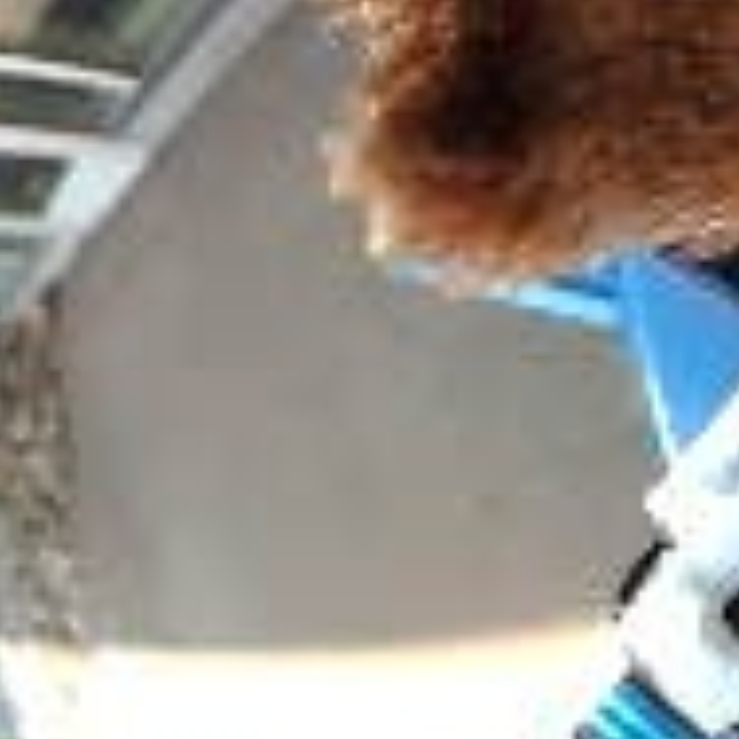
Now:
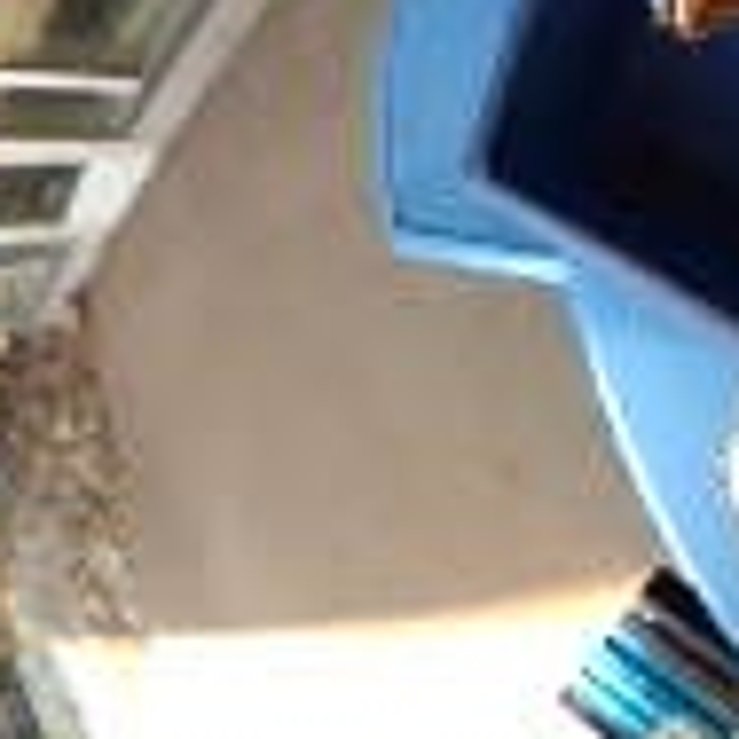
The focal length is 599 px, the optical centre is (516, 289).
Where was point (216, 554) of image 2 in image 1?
[170, 568]
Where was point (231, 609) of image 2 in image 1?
[183, 627]
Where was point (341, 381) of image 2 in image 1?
[320, 402]
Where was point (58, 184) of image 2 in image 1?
[41, 177]
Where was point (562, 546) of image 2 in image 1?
[541, 588]
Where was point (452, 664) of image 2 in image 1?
[413, 698]
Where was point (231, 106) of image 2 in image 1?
[228, 114]
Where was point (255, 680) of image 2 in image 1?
[203, 701]
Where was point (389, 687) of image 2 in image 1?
[345, 718]
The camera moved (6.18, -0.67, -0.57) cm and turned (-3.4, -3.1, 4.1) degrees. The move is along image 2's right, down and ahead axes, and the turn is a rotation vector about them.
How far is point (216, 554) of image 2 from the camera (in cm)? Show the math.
Same point in image 1: (170, 568)
Lens distortion: too large to triangulate
Depth by eye ≈ 257.7 cm
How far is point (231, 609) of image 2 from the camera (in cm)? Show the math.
Same point in image 1: (183, 627)
Lens distortion: too large to triangulate
Depth by eye ≈ 257.0 cm
